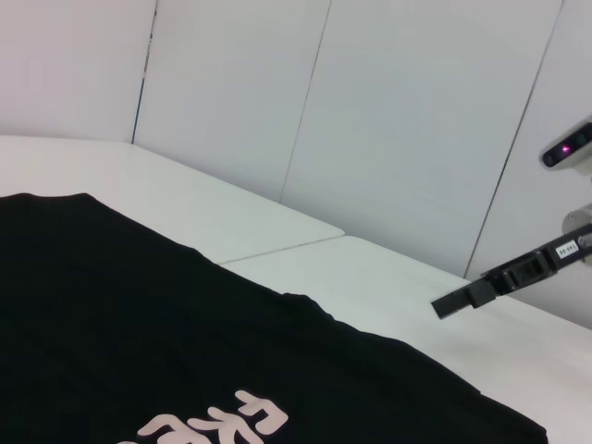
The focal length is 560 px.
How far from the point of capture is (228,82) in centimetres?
111.0

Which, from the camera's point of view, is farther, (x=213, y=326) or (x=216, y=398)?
(x=213, y=326)

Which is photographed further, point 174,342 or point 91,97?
point 91,97

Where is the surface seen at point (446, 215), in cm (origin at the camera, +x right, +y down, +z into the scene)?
(26.0, -1.6, 93.8)

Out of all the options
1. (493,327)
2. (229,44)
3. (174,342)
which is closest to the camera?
(174,342)

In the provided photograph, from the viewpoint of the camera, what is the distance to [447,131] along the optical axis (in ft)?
3.027

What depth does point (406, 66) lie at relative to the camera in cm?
94.4

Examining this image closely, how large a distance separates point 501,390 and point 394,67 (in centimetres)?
58.7

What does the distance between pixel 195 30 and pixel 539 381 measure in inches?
34.93

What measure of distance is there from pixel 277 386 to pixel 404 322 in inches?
10.03

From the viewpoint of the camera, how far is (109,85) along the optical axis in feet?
3.756

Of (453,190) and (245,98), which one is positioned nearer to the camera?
(453,190)

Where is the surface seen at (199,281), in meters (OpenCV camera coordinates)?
(-0.097, 0.060, 0.606)

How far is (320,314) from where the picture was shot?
1.922 feet

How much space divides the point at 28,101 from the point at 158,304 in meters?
0.701

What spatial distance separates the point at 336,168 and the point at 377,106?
133 mm

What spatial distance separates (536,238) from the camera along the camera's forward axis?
876mm

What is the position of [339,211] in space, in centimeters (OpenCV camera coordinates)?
(9.2, -2.6, 103.3)

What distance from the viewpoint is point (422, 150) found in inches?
37.26

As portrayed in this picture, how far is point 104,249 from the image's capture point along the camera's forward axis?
62.3 cm

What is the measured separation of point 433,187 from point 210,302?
1.687 feet

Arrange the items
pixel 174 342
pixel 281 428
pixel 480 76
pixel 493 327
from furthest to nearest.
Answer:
1. pixel 480 76
2. pixel 493 327
3. pixel 174 342
4. pixel 281 428

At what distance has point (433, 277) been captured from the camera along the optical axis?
87.2cm
